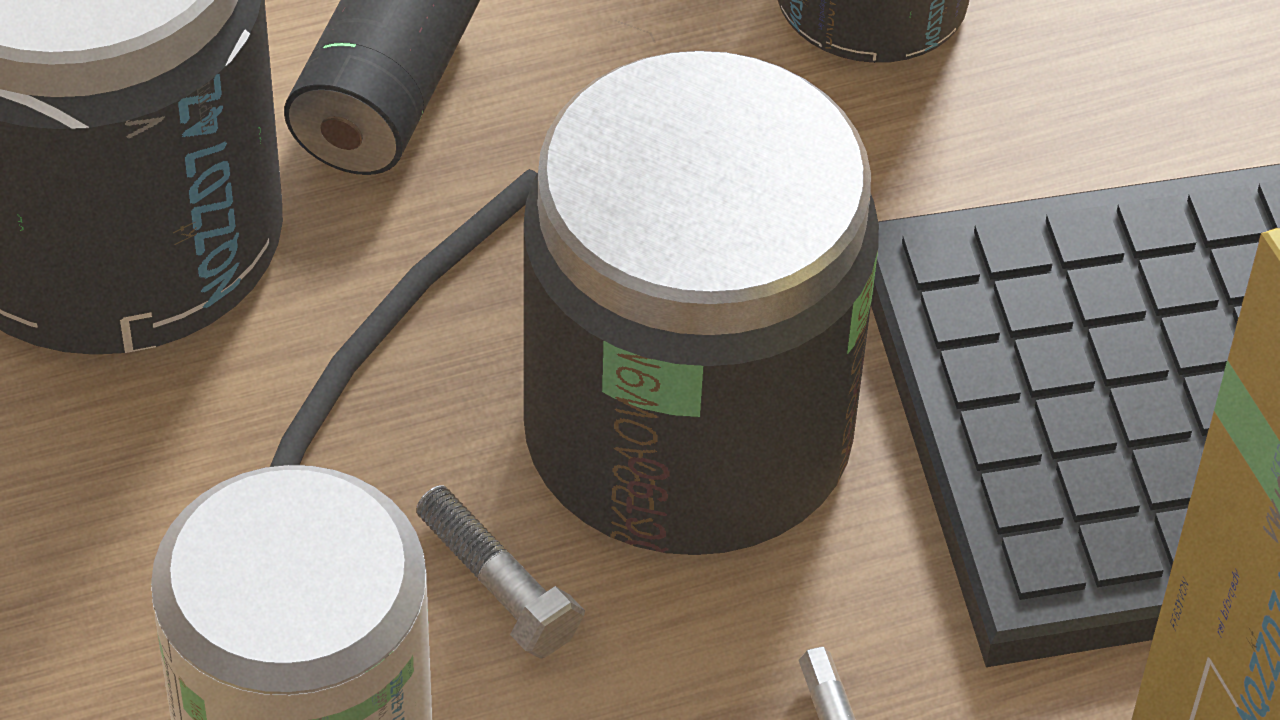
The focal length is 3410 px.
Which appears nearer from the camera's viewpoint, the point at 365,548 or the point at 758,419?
the point at 365,548

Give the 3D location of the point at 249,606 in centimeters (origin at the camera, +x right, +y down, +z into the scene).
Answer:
(-7.5, 4.7, 65.2)

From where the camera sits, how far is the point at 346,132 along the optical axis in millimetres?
880

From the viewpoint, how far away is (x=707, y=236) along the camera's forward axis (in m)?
0.76

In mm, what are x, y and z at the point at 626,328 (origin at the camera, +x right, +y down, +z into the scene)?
(-3, -7, 760)

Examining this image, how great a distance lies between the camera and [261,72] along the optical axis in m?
0.82

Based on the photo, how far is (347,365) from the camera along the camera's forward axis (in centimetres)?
84.9

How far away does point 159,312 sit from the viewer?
84.1 centimetres

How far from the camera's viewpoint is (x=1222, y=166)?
90.5 centimetres

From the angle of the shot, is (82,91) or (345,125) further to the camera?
(345,125)

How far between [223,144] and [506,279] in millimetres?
95

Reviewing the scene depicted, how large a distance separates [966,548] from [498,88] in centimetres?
19.5

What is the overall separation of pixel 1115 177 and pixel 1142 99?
30mm

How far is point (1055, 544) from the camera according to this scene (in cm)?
80.8

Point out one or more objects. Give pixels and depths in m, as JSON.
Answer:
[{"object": "bolt", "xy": [503, 575], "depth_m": 0.804}, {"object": "jar", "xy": [696, 301], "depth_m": 0.746}]

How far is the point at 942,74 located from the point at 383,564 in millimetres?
317

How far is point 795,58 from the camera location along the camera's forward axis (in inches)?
36.41
